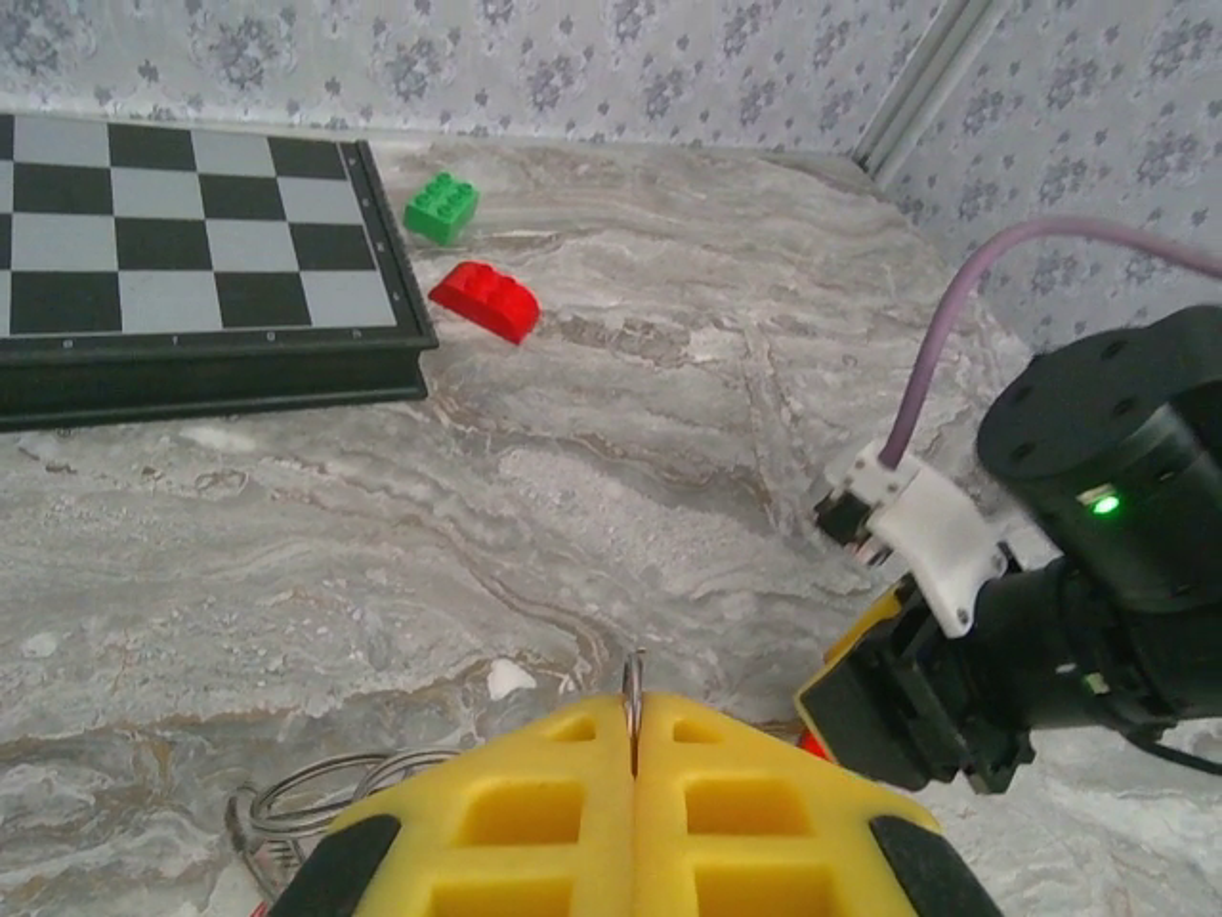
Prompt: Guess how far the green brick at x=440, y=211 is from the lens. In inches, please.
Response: I'd estimate 19.1in.

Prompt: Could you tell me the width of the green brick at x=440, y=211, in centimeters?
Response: Somewhere near 3.6cm.

